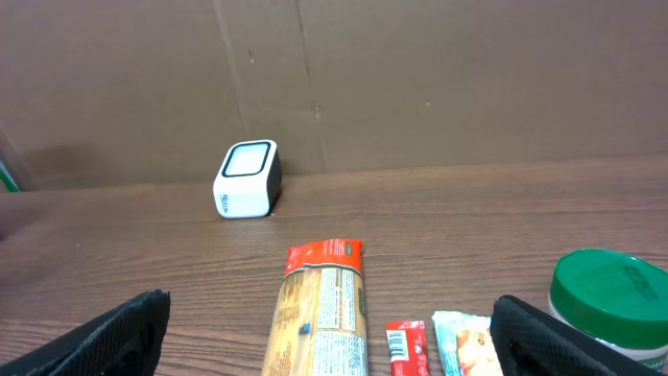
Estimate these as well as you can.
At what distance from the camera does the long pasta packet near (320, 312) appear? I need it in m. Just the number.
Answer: 0.293
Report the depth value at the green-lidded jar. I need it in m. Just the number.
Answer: 0.206
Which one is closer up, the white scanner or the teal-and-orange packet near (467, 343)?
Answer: teal-and-orange packet
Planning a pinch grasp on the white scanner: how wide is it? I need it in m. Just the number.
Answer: 0.111
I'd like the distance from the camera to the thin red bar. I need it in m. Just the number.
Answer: 0.274
